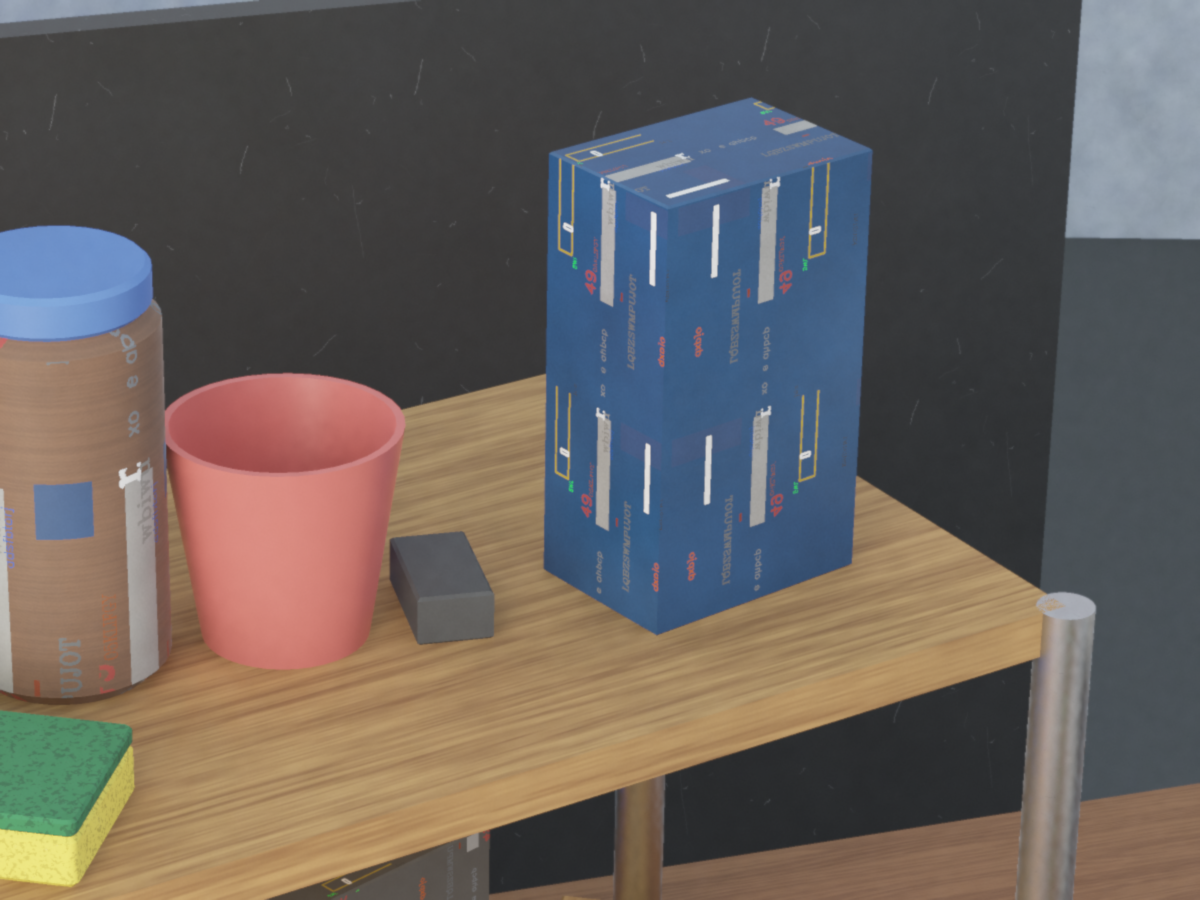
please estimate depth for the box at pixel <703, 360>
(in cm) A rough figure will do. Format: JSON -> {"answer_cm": 137}
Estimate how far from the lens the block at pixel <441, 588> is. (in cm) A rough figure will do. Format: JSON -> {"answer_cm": 140}
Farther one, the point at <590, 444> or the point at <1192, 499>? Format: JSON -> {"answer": "point at <1192, 499>"}
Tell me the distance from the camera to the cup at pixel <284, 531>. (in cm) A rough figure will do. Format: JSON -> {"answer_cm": 135}
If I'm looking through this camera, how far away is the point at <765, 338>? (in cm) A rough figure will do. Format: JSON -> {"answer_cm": 139}
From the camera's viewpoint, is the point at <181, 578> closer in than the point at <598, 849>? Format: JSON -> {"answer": true}
